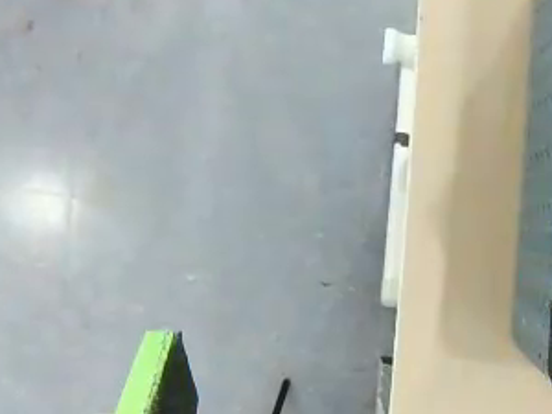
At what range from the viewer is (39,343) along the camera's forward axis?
1376mm

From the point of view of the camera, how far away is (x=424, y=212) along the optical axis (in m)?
0.441

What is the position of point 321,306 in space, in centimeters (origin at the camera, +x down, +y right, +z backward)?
(20.0, 8.7, -132.4)

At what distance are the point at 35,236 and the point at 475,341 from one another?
1.145m

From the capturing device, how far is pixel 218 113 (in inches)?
52.95

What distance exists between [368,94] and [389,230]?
27.8cm

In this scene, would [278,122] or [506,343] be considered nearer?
[506,343]

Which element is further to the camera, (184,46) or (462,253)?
(184,46)

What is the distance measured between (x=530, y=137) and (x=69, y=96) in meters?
1.153

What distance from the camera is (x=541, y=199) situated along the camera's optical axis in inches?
15.13

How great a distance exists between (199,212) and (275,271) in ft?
0.630

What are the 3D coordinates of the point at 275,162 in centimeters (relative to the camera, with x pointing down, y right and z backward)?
(-8.8, -0.3, -133.4)

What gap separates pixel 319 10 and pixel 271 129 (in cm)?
26.7

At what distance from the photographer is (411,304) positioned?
0.442 m

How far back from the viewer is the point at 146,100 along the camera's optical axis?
1.359 metres

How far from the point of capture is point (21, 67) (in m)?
1.387

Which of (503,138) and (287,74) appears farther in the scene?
(287,74)

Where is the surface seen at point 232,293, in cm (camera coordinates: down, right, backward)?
(17.5, -8.9, -134.0)

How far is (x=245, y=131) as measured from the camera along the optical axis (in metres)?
1.340

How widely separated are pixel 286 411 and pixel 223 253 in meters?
0.348

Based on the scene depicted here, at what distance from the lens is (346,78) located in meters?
1.322
